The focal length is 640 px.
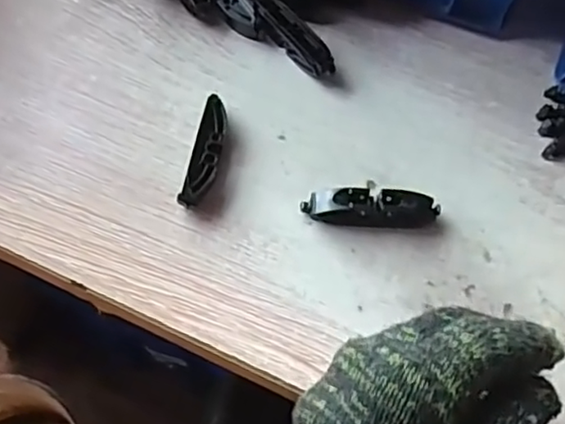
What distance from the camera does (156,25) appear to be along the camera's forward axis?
0.46 metres

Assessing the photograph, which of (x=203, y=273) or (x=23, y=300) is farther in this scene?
(x=23, y=300)

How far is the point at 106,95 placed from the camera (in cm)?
42.5

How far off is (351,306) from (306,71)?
0.551 ft

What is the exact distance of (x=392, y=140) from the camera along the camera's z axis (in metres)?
0.43

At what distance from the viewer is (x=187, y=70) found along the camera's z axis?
441 millimetres

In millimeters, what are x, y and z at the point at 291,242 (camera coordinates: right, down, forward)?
(5, 18, 390)

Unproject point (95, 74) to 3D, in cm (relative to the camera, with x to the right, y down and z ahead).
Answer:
(-13.0, -9.5, 43.2)

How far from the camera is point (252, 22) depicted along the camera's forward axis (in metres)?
0.44

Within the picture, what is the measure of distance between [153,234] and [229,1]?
7.23 inches

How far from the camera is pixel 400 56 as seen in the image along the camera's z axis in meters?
0.46

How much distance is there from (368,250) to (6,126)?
24.9 cm

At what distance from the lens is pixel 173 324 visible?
0.36 meters

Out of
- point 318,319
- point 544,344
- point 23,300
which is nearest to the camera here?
point 544,344

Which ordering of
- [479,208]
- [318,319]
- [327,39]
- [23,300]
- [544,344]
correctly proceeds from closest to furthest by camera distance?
[544,344]
[318,319]
[479,208]
[327,39]
[23,300]

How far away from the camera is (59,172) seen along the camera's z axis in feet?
1.30

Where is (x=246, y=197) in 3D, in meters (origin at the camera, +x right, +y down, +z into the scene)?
(-0.023, -0.009, 0.399)

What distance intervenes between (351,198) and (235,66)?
5.23 inches

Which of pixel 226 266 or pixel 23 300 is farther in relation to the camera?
pixel 23 300

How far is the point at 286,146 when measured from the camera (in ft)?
1.37

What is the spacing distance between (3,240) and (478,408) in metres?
0.27

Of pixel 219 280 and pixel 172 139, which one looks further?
pixel 172 139

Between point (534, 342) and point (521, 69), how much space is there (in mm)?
243
